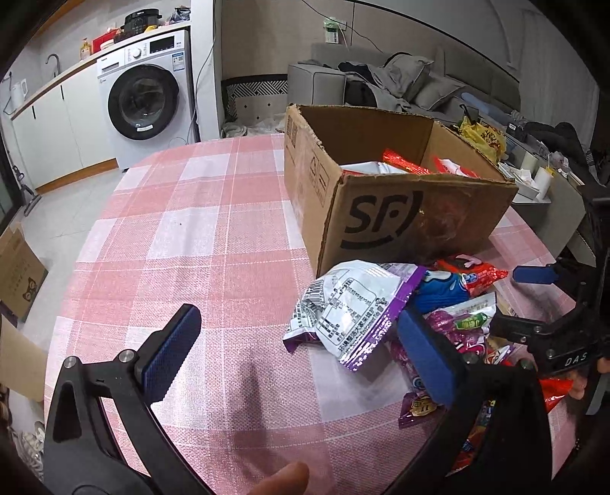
range the surface at (486, 141) to the surface at (188, 315): 151.6 centimetres.
viewer distance to the surface at (486, 141): 93.6 centimetres.
the surface at (188, 315) depth: 9.9 centimetres.
farther of the surface at (234, 78) and the surface at (121, 157): The surface at (234, 78).
